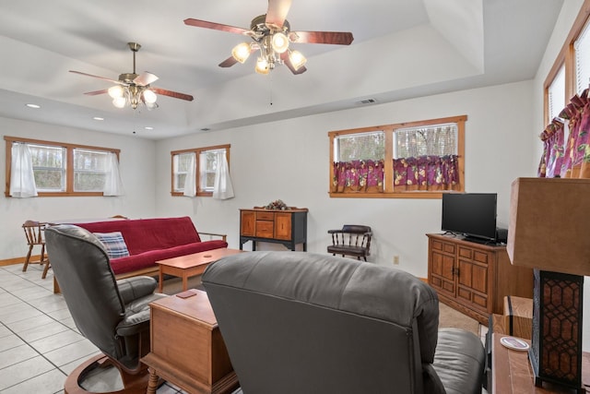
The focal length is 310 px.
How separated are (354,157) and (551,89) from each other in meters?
2.53

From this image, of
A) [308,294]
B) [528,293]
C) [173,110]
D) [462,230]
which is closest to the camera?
[308,294]

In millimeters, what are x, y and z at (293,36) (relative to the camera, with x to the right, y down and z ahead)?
(-12, -1370, 2621)

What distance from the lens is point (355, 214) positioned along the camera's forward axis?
15.6 feet

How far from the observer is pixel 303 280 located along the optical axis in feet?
2.81

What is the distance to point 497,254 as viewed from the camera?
286cm

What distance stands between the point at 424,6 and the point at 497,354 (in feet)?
10.8

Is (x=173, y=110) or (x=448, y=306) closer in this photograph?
(x=448, y=306)

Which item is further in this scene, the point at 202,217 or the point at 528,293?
the point at 202,217

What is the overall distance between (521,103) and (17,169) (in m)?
7.83

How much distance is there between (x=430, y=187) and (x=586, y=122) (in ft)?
9.13

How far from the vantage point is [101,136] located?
6.70 m

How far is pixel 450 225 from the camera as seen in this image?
3.59 m

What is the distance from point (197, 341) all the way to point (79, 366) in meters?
1.43

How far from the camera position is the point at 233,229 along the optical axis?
6277 millimetres

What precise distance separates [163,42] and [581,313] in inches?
177

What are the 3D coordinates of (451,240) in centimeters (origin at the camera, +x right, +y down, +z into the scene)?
(171, 47, 336)

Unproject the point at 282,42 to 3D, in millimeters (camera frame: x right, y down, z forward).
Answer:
(-99, -1231, 2453)

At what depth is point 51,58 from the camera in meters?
4.11

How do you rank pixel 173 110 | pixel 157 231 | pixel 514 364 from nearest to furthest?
pixel 514 364, pixel 157 231, pixel 173 110

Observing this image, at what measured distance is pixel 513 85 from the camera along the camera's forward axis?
3605 mm

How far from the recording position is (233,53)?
105 inches

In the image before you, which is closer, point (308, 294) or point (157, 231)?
point (308, 294)
